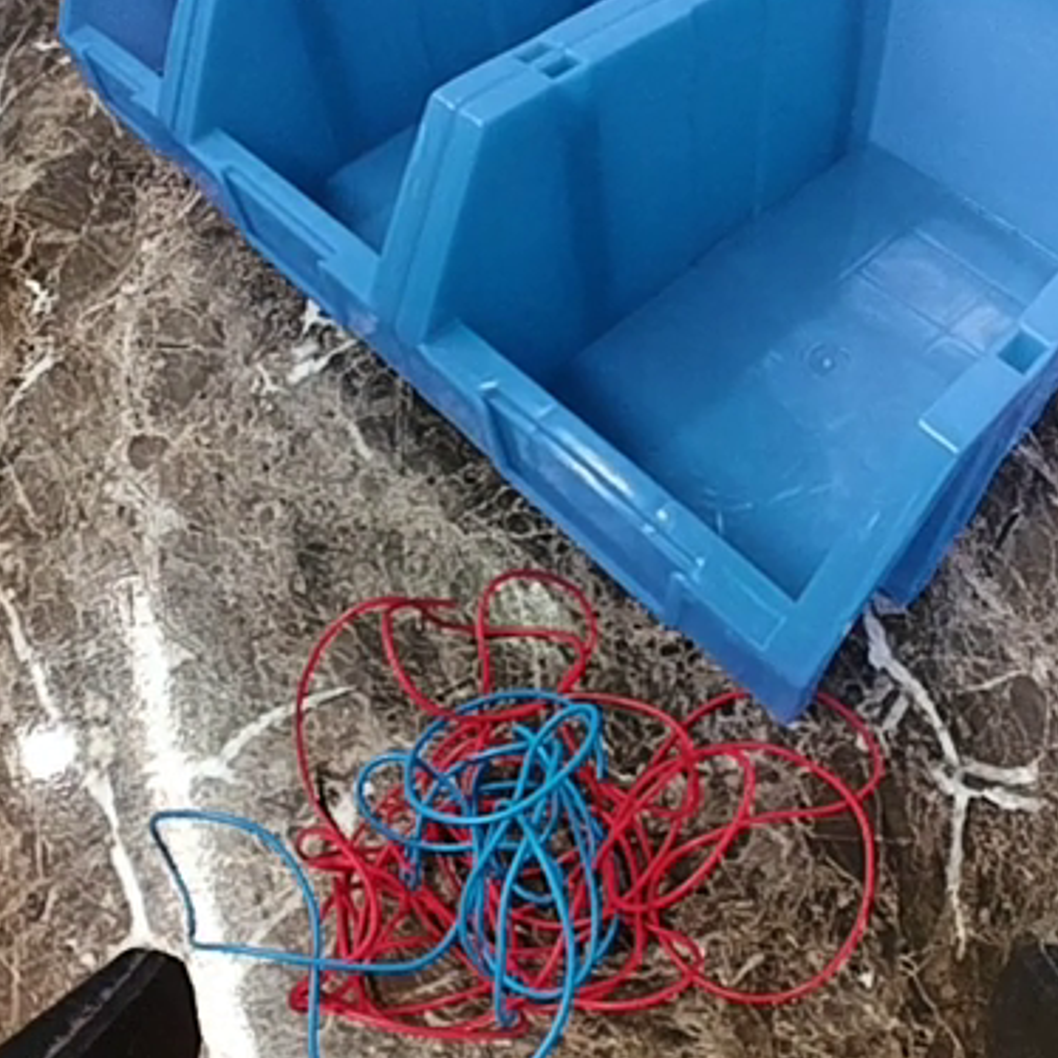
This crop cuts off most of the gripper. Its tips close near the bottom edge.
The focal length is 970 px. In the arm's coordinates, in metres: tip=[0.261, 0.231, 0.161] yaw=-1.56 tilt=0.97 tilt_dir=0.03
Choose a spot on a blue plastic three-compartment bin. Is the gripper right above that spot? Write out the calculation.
Blue plastic three-compartment bin: pixel (722, 176)
Spot straight below the gripper: (611, 1029)
Gap right in the image: about 0.043 m
Gap up in the image: about 0.261 m
Image right, in the arm's axes = (cos(yaw), sin(yaw)) = (cos(-1.56), sin(-1.56)) = (0.011, -1.000)
Image up, in the arm's axes = (-sin(yaw), cos(yaw)) = (1.000, 0.011)
Move = gap right * image right + gap up * image up = 0.043 * (0.011, -1.000) + 0.261 * (1.000, 0.011) = (0.261, -0.040) m
New position = tip + move = (0.261, 0.231) + (0.261, -0.040) = (0.522, 0.191) m
Length of the move = sqrt(0.261^2 + (-0.040)^2) = 0.264 m
Lined up (within 0.02 m)? 0.264 >= 0.02, so no
